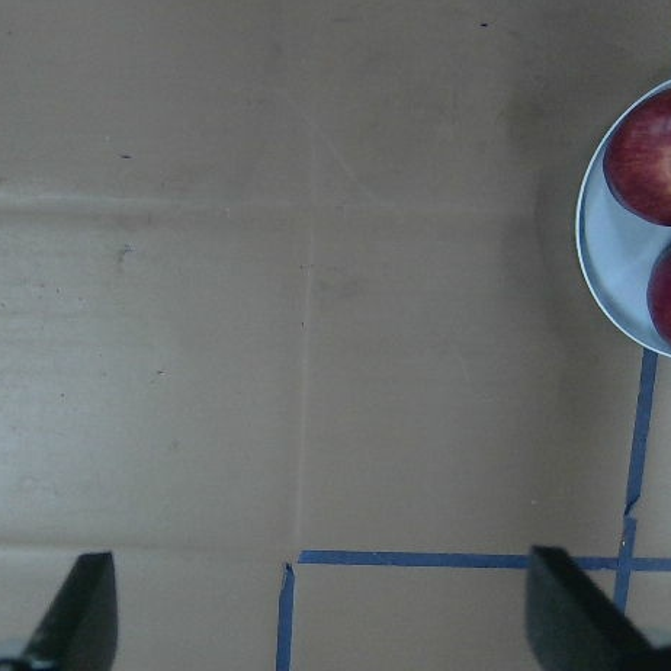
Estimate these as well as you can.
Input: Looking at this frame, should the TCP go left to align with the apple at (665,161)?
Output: nope
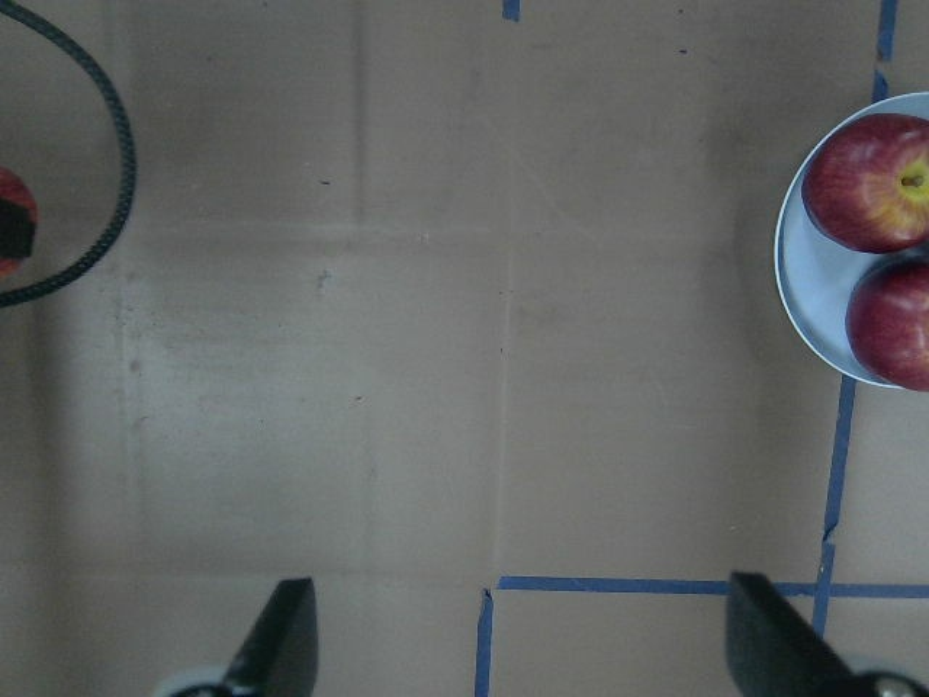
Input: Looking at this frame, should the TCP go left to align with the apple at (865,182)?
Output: nope
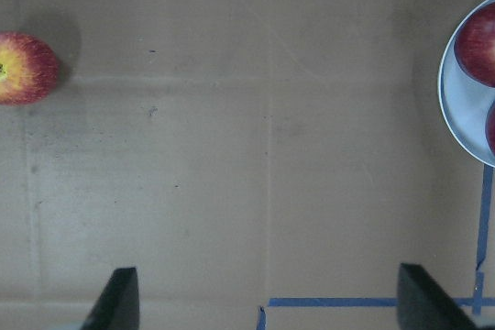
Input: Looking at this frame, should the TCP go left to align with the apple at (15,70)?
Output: yep
